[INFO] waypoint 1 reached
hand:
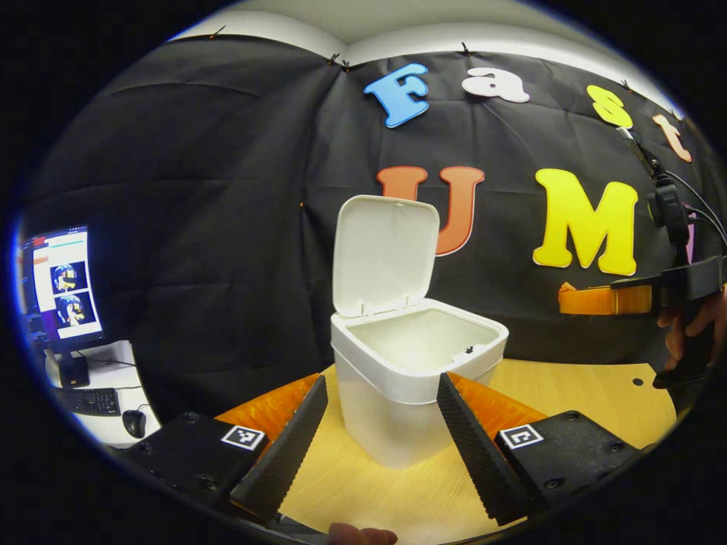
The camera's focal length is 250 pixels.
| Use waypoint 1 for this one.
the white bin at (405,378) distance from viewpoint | 8 inches. |
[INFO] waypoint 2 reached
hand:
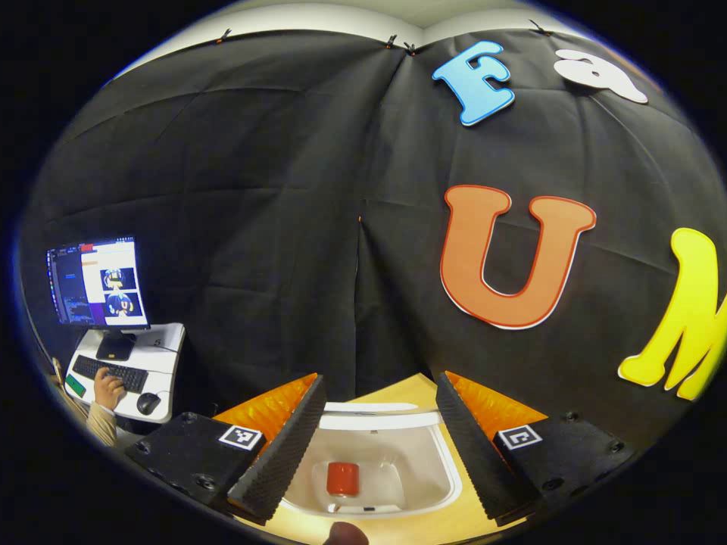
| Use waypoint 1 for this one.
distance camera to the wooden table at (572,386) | 15 inches. |
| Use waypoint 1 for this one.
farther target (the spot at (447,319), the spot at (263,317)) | The spot at (263,317). |
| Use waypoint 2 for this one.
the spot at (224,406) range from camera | 31 inches. |
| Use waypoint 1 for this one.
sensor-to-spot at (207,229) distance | 23 inches. |
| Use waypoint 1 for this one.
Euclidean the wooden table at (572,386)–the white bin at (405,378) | 23 inches. |
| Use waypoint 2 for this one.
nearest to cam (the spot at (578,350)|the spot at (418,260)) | The spot at (578,350). |
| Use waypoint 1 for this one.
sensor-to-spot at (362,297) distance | 14 inches. |
